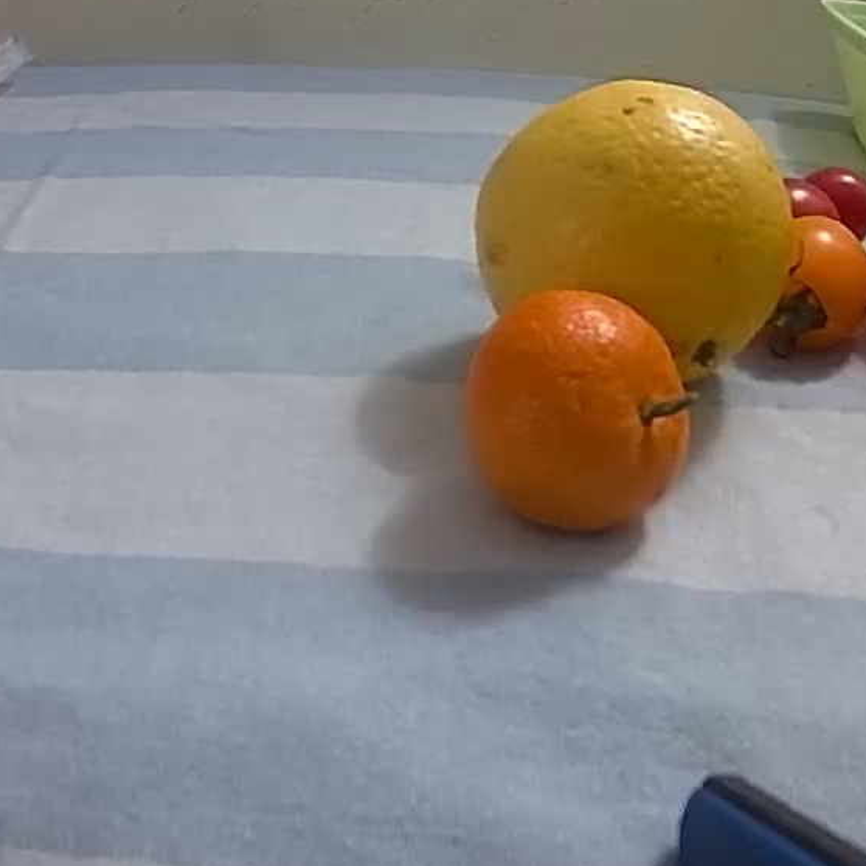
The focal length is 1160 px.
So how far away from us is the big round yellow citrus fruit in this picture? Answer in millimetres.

208

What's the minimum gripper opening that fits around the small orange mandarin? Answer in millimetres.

41

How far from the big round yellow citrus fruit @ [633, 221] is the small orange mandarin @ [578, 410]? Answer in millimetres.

45

